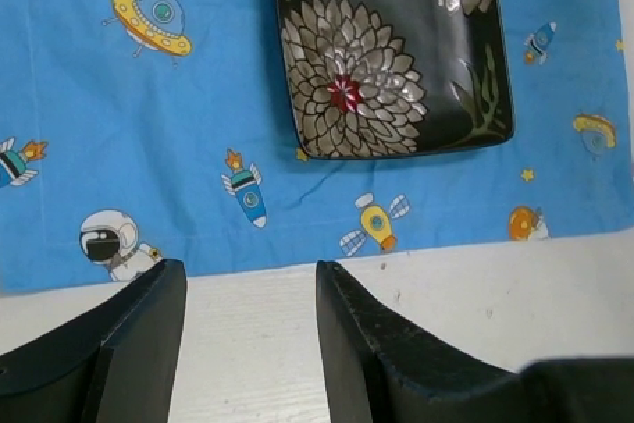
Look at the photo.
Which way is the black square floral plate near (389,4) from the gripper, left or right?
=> right
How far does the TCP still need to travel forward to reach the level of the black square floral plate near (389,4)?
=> roughly 30.3 cm
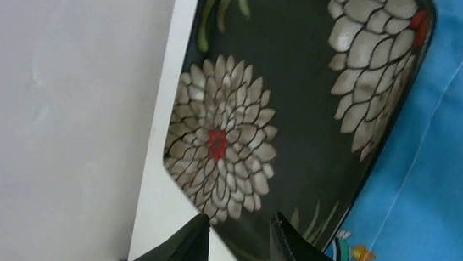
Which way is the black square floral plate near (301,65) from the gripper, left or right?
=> right
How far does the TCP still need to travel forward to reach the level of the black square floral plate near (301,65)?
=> roughly 10.6 cm
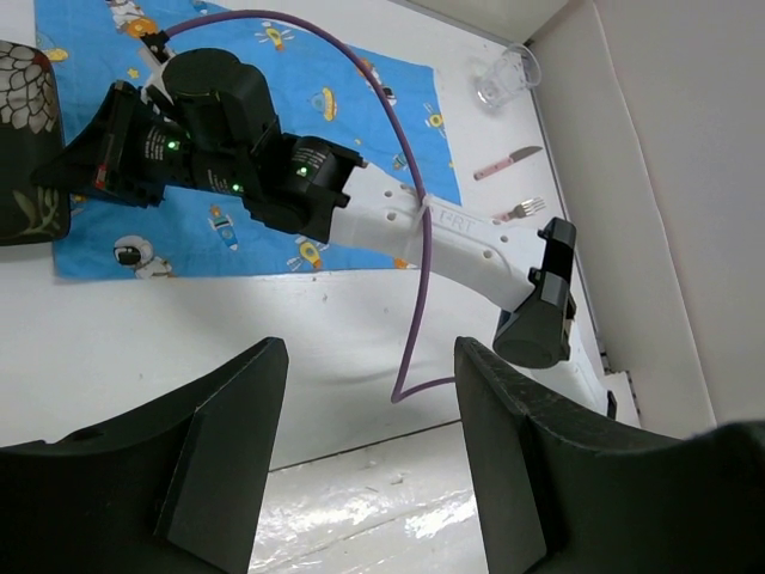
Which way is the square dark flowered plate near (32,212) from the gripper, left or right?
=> left
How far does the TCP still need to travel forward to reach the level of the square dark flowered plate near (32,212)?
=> roughly 22.8 cm
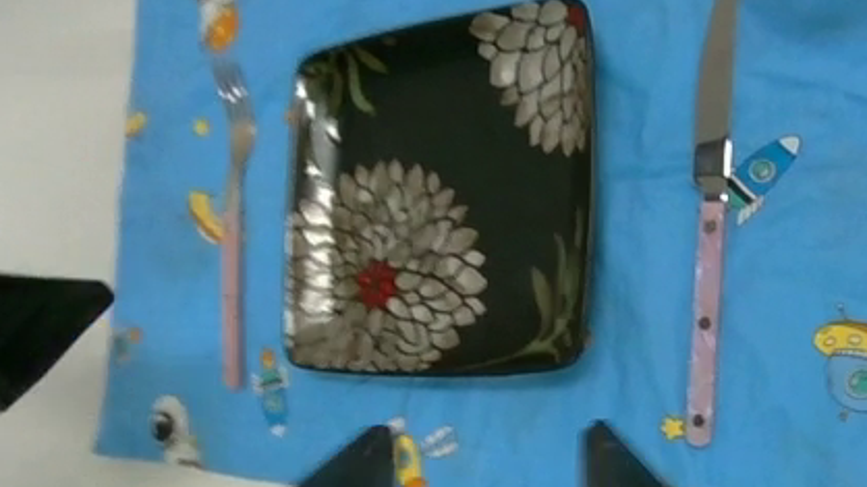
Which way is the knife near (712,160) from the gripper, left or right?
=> right
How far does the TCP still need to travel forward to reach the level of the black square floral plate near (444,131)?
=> roughly 29.5 cm
